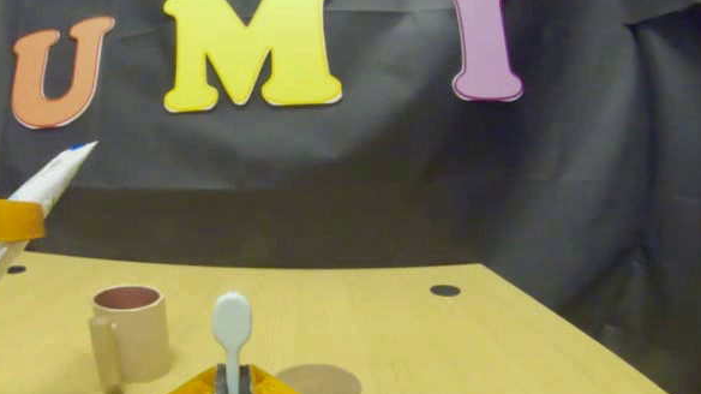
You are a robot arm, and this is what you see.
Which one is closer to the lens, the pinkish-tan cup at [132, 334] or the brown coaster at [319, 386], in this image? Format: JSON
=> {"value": "pinkish-tan cup"}
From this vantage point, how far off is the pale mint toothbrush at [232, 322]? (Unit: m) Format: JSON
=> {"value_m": 0.130}
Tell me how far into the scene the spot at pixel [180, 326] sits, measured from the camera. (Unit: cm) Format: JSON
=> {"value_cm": 46.8}
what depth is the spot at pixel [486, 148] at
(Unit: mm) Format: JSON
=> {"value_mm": 739}
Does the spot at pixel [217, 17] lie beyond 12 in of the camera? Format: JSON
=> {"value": true}
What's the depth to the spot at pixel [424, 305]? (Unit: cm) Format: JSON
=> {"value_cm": 60.4}
